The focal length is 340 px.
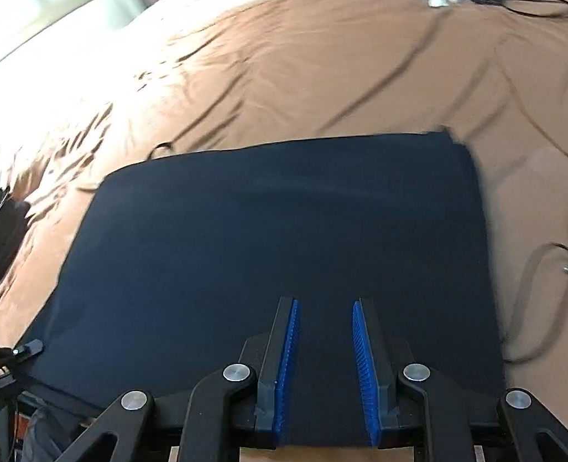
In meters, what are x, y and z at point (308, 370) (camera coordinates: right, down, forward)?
(0.014, 0.087, 0.207)

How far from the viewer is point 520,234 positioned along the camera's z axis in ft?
0.75

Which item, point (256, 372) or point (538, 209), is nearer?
point (256, 372)

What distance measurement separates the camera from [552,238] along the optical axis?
0.21 metres

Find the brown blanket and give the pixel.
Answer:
(385, 70)

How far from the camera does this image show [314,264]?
0.846 feet

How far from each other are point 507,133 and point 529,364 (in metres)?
0.24

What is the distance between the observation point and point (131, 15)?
1.31m

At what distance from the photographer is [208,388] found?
0.234ft

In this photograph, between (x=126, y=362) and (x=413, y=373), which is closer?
(x=413, y=373)

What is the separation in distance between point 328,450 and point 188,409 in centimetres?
15.8

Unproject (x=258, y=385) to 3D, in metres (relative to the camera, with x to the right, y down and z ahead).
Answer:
(-0.006, 0.034, 0.074)

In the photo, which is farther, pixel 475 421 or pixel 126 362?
pixel 126 362

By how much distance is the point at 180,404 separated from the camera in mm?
70

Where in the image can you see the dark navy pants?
(285,247)

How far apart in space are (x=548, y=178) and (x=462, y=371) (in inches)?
8.07

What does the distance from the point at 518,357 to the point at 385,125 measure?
0.28 m

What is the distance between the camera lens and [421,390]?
0.07 m

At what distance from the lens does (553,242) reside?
20.8 centimetres

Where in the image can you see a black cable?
(566, 249)
